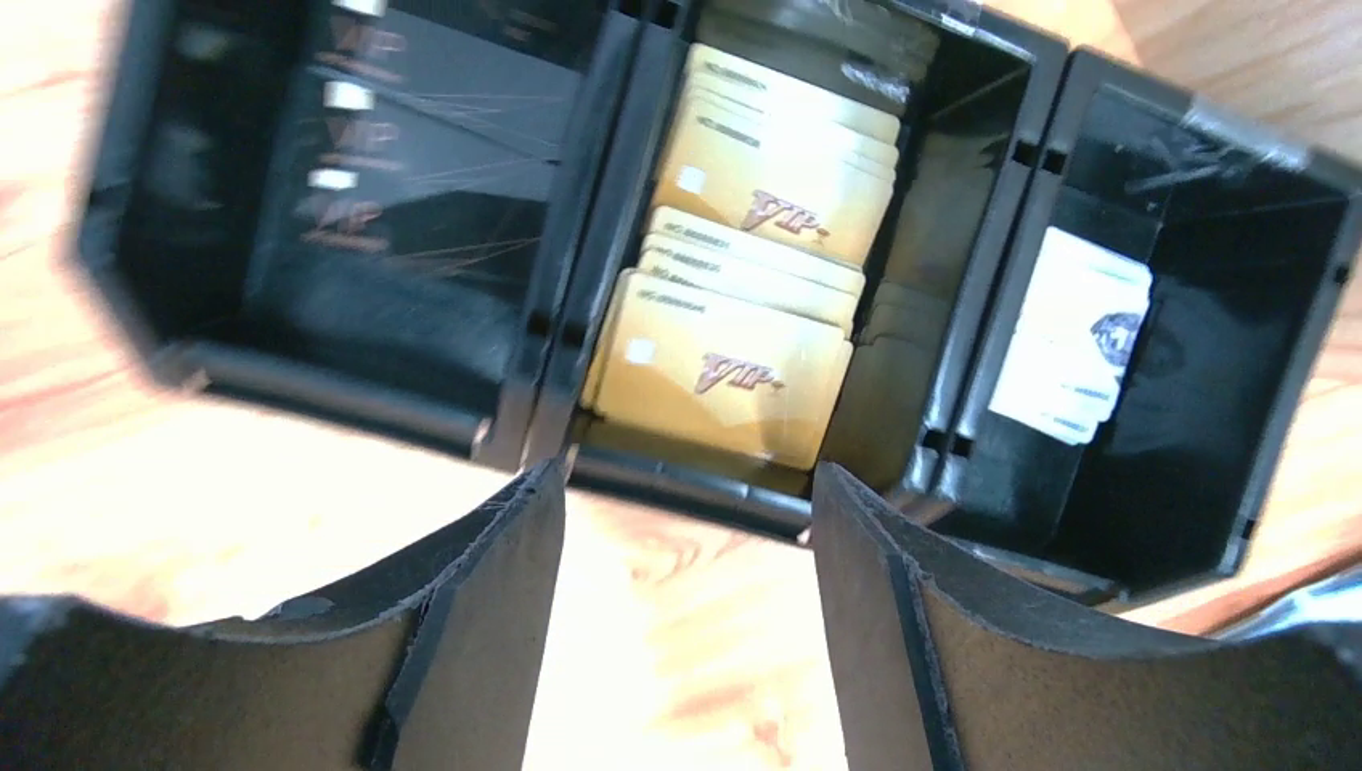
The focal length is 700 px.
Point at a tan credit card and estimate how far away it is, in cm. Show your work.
Location: (673, 224)
Endpoints: (650, 217), (864, 282)
Size in pixels = sqrt((864 - 650)^2 + (282 - 217)^2) = 224 px
True size: about 9.0 cm
Distance from the camera = focal length * true size / size in pixels = 700 * 9.0 / 224 = 28.1 cm
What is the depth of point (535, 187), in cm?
26.1
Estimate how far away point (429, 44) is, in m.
0.249
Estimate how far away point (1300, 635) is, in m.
0.034
